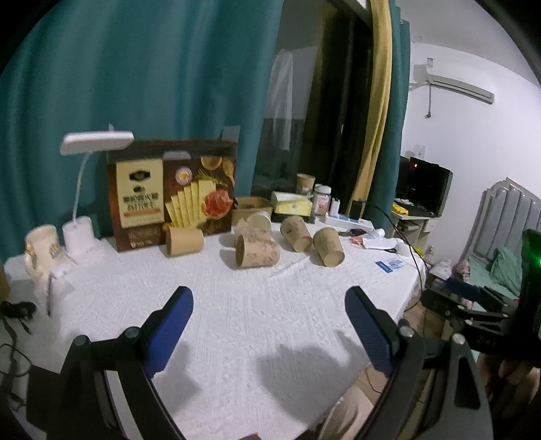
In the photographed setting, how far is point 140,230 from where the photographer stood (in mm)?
432

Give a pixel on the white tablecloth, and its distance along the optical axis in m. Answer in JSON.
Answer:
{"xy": [237, 322], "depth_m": 0.312}

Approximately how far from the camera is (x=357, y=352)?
0.269 metres

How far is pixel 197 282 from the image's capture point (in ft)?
1.262

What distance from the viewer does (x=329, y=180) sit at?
127.2cm

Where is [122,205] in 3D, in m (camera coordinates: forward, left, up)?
(0.383, 0.328, 0.057)

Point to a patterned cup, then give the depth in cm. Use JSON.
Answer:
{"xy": [258, 256], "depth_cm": 43.0}

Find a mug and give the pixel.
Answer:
(42, 249)

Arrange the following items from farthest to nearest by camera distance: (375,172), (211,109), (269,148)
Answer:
(269,148), (375,172), (211,109)

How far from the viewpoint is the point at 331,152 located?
1.229 meters

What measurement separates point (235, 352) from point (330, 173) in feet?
4.027

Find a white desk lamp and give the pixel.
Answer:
(96, 144)

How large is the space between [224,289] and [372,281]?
1.121ft

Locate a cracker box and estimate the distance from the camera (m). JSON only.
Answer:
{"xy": [172, 195], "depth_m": 0.454}

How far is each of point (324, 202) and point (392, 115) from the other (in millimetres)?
777

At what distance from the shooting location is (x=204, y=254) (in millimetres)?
481

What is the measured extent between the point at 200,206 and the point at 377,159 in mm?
1068

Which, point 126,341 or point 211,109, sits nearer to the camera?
point 126,341

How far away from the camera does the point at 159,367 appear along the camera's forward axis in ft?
0.218

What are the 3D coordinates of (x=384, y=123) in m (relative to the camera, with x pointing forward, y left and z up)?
(0.950, -0.679, 0.627)

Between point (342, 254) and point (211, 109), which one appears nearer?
point (342, 254)

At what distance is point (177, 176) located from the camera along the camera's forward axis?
0.442m
